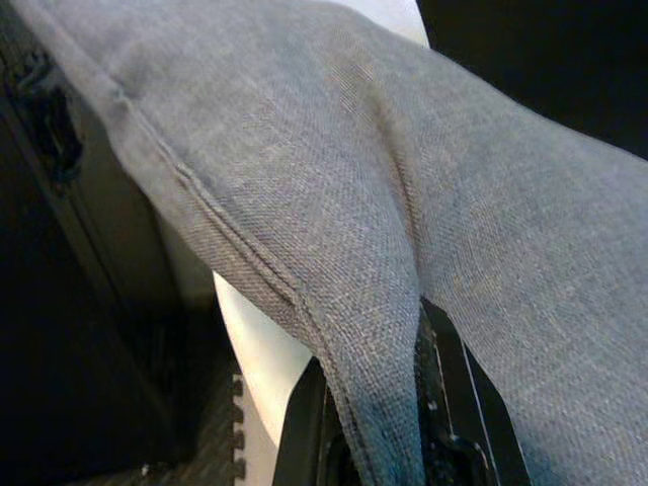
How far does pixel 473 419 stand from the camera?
6.5cm

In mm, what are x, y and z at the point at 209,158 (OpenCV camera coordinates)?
(-33, -23, 114)

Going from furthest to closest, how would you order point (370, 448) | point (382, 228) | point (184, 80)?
point (184, 80), point (382, 228), point (370, 448)

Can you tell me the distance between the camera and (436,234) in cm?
11.8

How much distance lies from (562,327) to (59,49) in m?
0.207

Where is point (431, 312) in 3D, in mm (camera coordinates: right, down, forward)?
(21, 14, 82)

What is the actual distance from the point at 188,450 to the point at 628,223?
2.820 ft

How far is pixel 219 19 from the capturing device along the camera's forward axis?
0.510ft

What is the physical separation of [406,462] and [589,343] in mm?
63

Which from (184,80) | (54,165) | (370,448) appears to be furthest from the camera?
(54,165)

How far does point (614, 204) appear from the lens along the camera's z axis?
0.122 meters

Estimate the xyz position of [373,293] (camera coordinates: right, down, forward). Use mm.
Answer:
(8, 9, 78)

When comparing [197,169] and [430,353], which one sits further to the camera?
[197,169]

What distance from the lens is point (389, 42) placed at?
0.156 m

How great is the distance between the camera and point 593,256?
113 millimetres

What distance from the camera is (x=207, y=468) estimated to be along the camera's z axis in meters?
0.785

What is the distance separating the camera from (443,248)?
0.116m

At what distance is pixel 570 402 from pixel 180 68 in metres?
0.149

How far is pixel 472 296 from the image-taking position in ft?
0.359

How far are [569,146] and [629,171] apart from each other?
19 mm

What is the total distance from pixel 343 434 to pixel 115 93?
0.144 m

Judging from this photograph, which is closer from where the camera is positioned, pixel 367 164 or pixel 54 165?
pixel 367 164

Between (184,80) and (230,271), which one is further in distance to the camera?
(184,80)
